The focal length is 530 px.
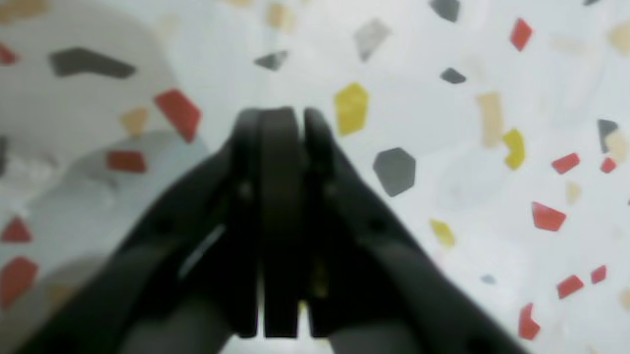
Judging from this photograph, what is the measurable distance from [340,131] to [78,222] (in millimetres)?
74

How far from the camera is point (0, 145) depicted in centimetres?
12.3

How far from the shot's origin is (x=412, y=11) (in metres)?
0.156

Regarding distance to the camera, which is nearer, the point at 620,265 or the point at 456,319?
the point at 456,319

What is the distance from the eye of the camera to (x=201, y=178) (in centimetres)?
9.8

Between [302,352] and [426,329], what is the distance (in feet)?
0.282

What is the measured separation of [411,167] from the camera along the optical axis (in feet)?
0.534

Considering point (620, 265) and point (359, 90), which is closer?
point (359, 90)

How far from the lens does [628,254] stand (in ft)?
0.634

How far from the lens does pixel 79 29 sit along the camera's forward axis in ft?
0.416

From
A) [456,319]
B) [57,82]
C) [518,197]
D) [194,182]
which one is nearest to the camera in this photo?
[456,319]

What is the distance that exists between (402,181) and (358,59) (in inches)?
1.53

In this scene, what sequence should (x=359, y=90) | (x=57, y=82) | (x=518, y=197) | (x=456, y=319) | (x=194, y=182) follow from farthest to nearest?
(x=518, y=197)
(x=359, y=90)
(x=57, y=82)
(x=194, y=182)
(x=456, y=319)

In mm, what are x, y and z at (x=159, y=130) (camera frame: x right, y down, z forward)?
(-41, -12, 137)

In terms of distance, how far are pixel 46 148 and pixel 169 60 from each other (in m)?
0.038

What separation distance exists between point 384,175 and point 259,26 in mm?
56

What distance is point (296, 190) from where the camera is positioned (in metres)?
0.097

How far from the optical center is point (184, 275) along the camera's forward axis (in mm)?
80

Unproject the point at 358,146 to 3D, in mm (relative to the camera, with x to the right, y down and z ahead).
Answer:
(12, -9, 156)

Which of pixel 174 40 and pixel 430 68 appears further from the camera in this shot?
pixel 430 68

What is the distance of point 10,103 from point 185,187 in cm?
6.0

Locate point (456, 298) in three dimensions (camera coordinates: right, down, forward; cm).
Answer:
(1.9, 1.7, 7.6)

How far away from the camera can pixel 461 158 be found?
16.8 cm
